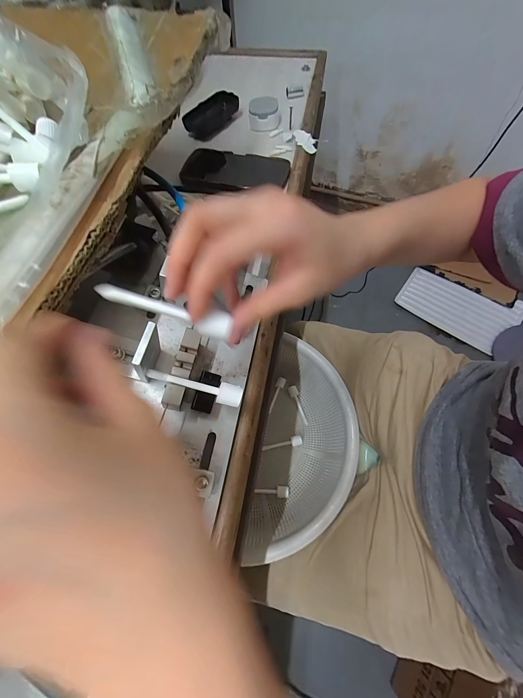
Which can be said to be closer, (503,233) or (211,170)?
(503,233)

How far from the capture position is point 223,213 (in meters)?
0.14

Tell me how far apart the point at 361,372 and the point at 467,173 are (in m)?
1.17

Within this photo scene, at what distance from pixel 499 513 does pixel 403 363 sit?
22.4 centimetres

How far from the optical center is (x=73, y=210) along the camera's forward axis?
0.598 ft

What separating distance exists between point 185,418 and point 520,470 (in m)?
0.27

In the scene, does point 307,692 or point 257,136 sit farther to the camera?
point 307,692

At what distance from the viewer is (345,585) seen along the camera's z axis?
1.098 ft

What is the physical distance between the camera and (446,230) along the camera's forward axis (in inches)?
9.18

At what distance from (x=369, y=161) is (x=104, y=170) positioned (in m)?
1.38

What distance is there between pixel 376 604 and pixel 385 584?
23mm

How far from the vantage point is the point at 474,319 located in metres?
1.10

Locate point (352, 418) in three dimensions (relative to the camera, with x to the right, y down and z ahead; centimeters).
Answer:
(14.9, 11.3, 44.2)

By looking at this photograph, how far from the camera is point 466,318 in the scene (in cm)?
110.8

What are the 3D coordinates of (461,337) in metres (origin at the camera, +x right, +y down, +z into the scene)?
(0.817, -0.047, 1.098)

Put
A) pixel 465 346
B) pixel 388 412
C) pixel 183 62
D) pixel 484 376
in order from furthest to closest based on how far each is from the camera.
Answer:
1. pixel 465 346
2. pixel 388 412
3. pixel 484 376
4. pixel 183 62

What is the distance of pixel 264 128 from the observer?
488 mm

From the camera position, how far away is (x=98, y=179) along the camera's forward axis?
196 millimetres

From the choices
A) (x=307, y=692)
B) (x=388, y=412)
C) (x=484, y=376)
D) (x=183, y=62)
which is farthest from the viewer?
(x=307, y=692)

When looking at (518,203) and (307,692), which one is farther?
(307,692)

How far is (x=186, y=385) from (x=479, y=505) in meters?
0.30

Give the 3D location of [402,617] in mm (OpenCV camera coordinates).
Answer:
(156, 296, 297)

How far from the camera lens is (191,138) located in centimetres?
49.1
